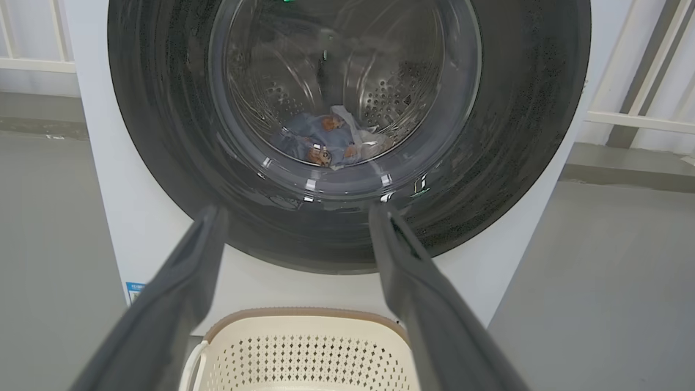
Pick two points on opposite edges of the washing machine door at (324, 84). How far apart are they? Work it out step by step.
Physical span ≈ 46.7 cm
Edge pixels: (113, 84), (581, 84)
Apparent span = 581 − 113 = 468 px
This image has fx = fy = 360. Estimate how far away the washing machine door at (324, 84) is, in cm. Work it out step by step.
Distance = focal length × physical span ÷ apparent span = 360 × 46.7 ÷ 468 = 35.9 cm
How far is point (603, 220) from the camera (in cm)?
103.8
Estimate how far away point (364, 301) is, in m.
0.539
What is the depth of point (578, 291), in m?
0.765
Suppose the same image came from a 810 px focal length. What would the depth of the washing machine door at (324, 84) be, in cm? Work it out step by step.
Distance = focal length × physical span ÷ apparent span = 810 × 46.7 ÷ 468 = 80.8 cm
